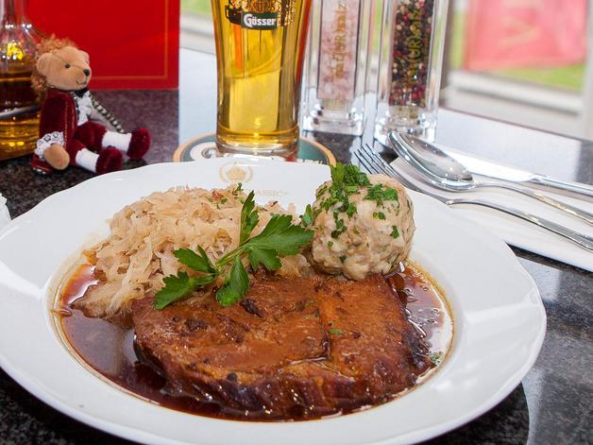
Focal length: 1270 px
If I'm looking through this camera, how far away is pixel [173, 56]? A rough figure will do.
99 cm.

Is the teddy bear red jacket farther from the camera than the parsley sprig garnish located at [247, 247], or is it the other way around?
The teddy bear red jacket.

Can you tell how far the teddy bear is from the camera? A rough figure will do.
82 cm.

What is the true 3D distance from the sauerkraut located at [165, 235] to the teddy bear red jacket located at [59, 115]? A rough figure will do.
18 cm.

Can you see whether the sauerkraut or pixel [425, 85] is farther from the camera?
Pixel [425, 85].

